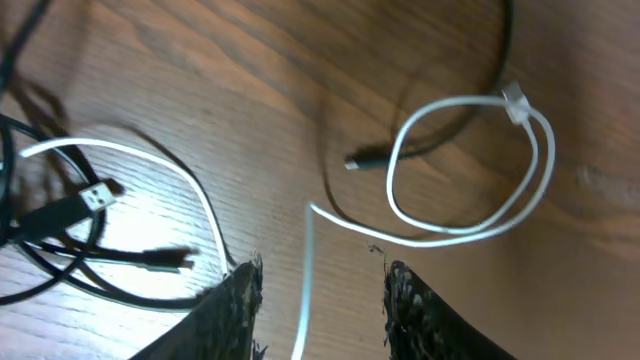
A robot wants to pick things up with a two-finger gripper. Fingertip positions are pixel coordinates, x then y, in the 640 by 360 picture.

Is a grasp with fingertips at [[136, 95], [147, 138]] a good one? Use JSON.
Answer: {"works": false, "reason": "misses"}

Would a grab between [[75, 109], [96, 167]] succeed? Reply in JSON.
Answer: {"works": true}

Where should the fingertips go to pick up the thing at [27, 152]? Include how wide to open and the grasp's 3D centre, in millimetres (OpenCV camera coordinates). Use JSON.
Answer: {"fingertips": [[62, 97], [81, 185]], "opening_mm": 45, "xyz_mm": [-127, -18, 167]}

